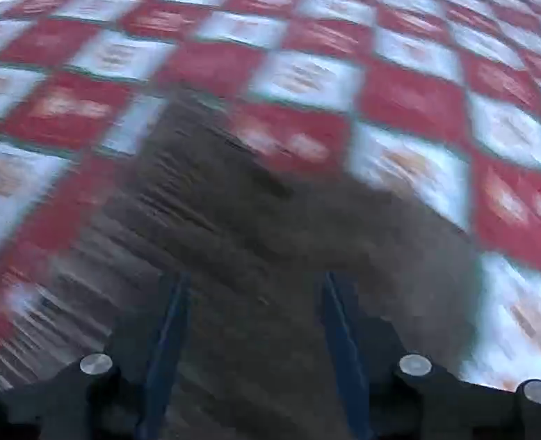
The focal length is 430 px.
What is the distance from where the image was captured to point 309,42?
0.406 metres

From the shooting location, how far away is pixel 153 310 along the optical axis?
96mm

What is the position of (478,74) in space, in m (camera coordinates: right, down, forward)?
(0.217, -0.143, 0.385)

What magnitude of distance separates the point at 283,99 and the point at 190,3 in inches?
9.72

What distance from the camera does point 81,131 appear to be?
0.308 m

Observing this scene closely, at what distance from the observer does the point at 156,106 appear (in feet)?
1.091

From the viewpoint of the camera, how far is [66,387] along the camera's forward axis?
0.069 meters

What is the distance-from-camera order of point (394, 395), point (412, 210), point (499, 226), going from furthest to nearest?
point (499, 226)
point (412, 210)
point (394, 395)

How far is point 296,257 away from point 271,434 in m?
0.084

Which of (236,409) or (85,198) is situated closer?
(236,409)

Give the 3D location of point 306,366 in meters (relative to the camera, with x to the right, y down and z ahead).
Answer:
(0.015, 0.062, 0.173)

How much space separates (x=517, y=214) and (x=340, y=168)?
133 millimetres

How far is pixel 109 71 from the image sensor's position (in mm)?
367

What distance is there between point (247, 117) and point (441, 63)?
0.222 meters

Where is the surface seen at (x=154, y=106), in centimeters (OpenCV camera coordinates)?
(-9.6, -9.3, 33.4)

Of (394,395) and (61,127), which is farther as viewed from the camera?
(61,127)

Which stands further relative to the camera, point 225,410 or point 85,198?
point 85,198

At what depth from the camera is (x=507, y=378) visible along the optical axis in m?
0.188

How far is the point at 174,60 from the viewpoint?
38.4cm

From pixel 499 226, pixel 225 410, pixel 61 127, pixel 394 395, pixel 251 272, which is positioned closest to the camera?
pixel 394 395

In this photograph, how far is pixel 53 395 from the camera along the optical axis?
0.066m

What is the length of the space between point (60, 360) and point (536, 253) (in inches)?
10.96

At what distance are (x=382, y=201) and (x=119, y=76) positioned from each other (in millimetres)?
270
